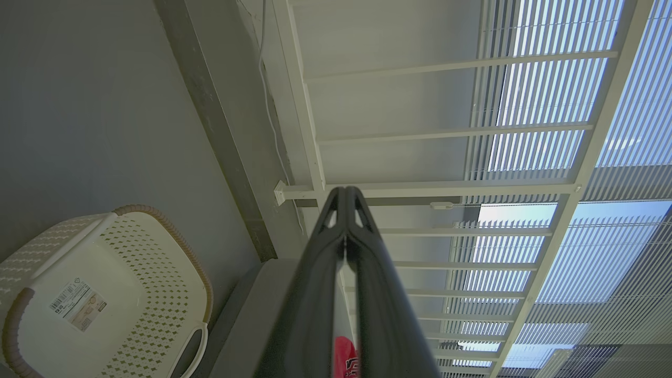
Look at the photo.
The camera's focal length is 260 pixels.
Operator: how far the surface at (187,227) from the surface at (549,47)
(in centimetres) No need to be exact.
Robot: Around 112 cm.
Operator: How far into the scene is the surface at (484,298), counting from the camera? (in centimetres) No need to be exact.
Robot: Around 113 cm.
Operator: How far back from the lens is the surface at (187,227)? (in centimetres) No need to be exact.
Robot: Around 62 cm.
Operator: Find the depth of the surface at (415,198). (in centimetres) No need to be exact.
Robot: Around 110 cm.
Operator: What distance separates the surface at (202,149) from the camera? (in centimetres) No need to be exact.
Robot: Around 68 cm.
Operator: How far back from the surface at (244,41) is the surface at (536,315) along the optical axis? (in centimetres) No need to be exact.
Robot: Around 54 cm.
Operator: Give me the range from the camera to the surface at (549,47). (in centimetres) No need to be exact.
Robot: Around 73 cm.
Operator: Work out how far the surface at (202,149) is from the surface at (484,298). (in centimetres) No need to be exact.
Robot: Around 128 cm.
